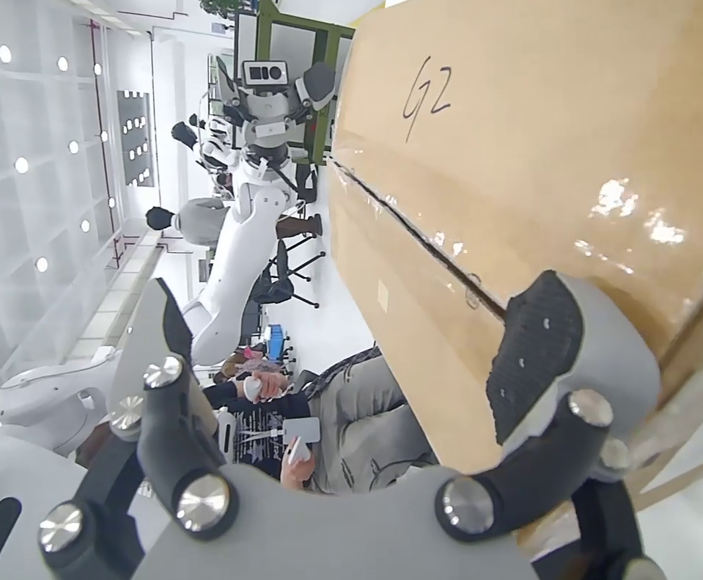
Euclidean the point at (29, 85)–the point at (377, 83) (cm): 668.3
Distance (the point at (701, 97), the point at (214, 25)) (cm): 740.6
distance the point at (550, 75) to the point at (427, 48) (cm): 9.4
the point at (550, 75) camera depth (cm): 10.0
